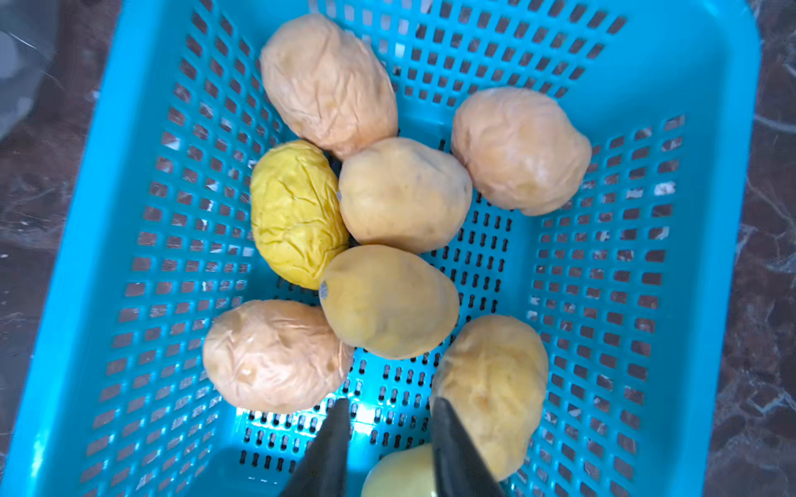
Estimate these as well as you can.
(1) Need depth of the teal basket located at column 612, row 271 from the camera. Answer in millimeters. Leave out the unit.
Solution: 154
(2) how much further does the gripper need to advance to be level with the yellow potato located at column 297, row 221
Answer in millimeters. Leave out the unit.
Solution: 87
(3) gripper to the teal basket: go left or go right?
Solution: right
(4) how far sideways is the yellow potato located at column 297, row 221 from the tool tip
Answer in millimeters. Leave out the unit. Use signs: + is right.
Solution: -54
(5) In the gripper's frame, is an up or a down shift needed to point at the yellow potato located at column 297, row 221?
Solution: up
